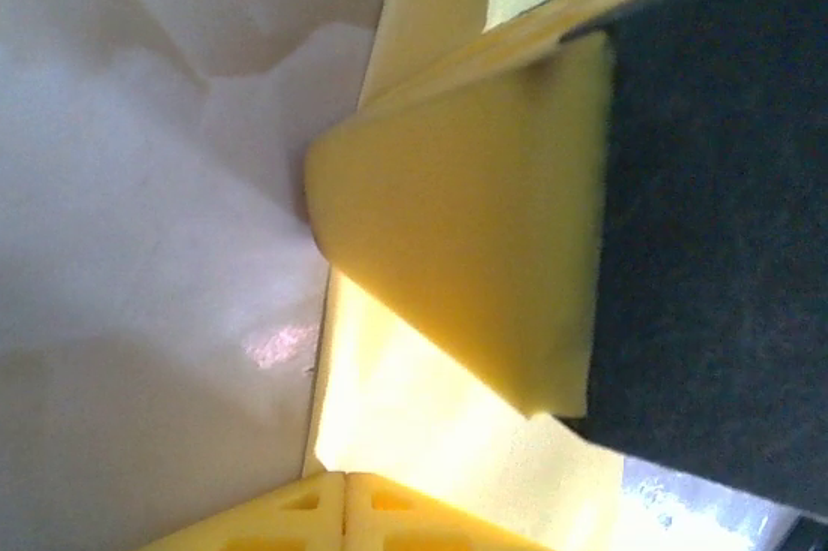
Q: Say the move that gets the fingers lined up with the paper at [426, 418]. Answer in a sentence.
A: You'd go 0.014 metres to the right and 0.007 metres up.
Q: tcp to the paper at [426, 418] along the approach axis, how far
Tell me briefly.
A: Estimated 0.012 metres.
